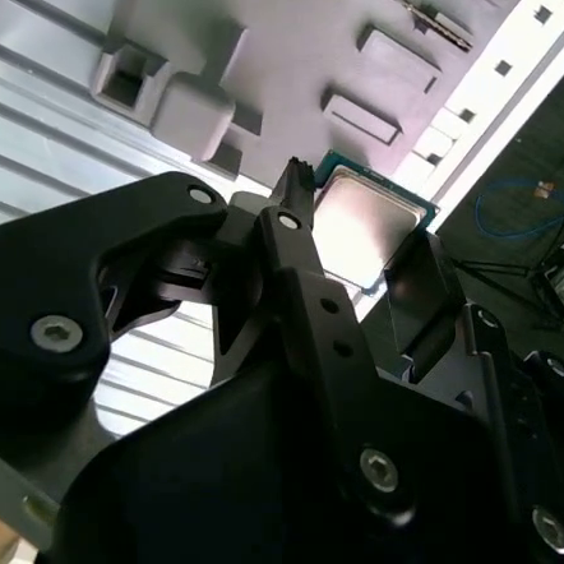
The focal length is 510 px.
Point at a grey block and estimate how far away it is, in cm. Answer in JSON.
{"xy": [197, 111], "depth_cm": 20.9}
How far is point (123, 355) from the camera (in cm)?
49.0
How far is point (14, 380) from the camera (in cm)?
6.1
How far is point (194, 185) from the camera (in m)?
0.111
